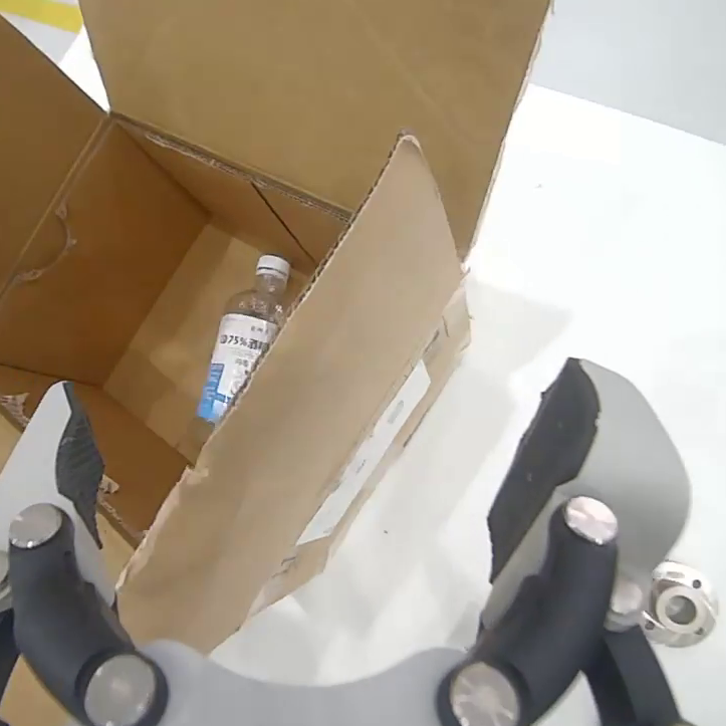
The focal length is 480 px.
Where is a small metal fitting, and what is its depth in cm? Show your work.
Position in the image: (678, 603)
Edge pixels: (671, 647), (692, 568)
Apparent span = √((692 - 671)² + (647 - 568)²) = 82 px
True span ≈ 5.5 cm
Depth = focal length · true span / apparent span = 480 · 5.5 / 82 = 32.2 cm
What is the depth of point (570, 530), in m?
0.07
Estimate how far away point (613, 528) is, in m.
0.07
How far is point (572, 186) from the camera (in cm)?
39.8
